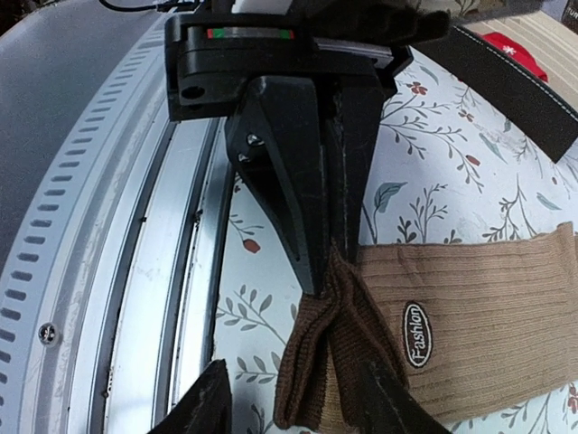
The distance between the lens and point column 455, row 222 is 0.15 meters.
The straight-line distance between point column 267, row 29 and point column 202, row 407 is 0.11 meters.
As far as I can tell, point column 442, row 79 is 0.24 meters from the camera.
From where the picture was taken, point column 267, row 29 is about 0.09 meters away.
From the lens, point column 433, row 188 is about 0.16 meters away.
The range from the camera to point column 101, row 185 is 0.15 meters.
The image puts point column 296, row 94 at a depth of 0.09 meters.
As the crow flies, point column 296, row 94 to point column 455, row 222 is 0.12 meters.
